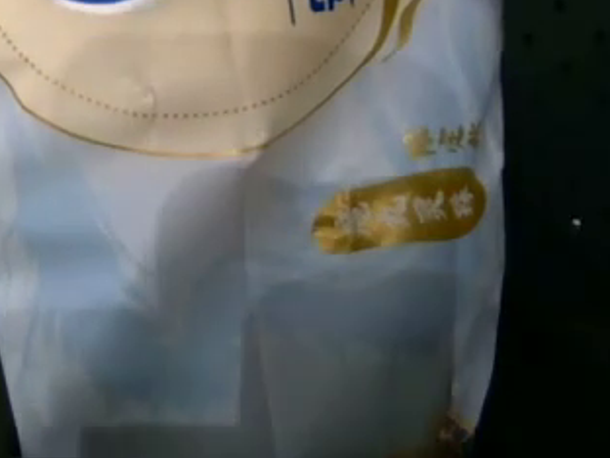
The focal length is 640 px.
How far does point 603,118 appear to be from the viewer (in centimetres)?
38.8

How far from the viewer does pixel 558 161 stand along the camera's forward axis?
415 mm

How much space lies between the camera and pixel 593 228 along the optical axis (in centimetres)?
42.5

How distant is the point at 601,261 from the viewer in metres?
0.43

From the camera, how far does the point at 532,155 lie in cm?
41.9

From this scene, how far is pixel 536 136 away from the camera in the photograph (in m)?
0.41
